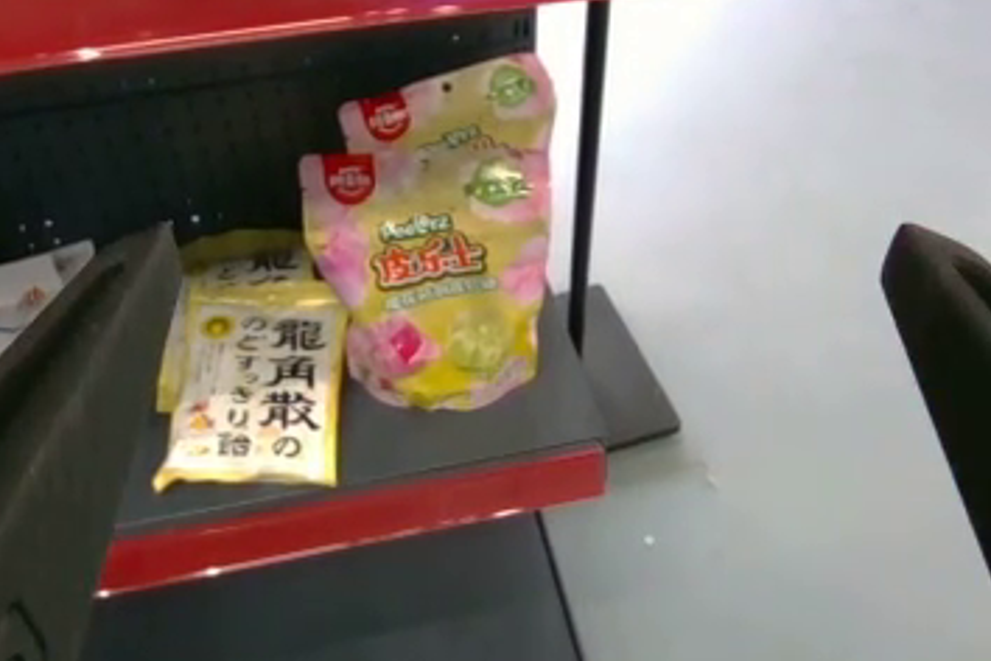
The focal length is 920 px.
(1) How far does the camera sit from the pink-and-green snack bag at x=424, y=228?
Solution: 62.9 cm
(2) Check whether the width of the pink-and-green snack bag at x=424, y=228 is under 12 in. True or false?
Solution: true
